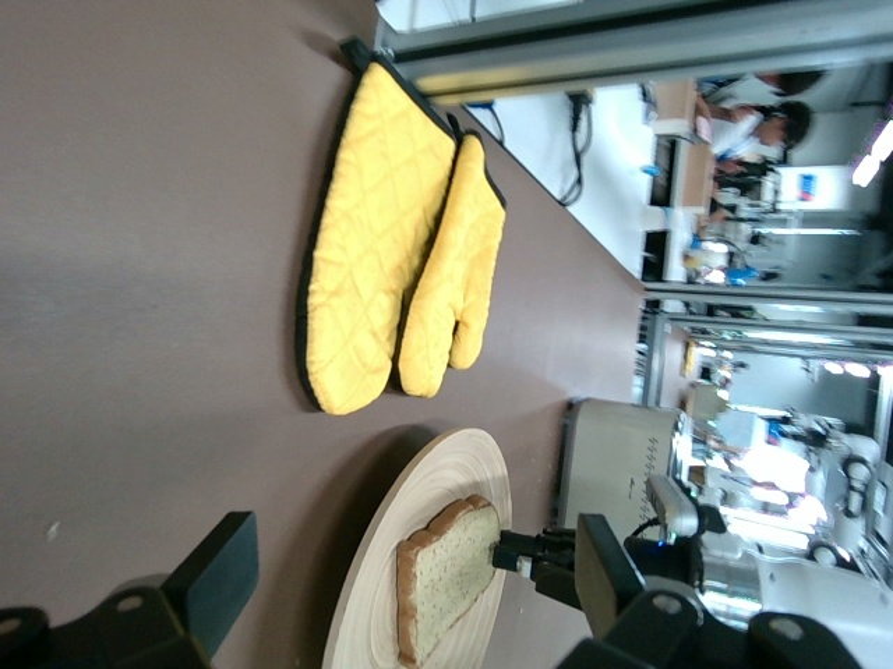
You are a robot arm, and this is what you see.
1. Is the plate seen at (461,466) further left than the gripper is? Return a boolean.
false
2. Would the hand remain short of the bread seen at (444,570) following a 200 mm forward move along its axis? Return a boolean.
true
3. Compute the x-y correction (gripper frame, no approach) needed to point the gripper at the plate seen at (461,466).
You'd move 1.9 cm right and 7.9 cm down.
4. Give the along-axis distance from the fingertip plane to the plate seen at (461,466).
31.7 cm from the fingertips.
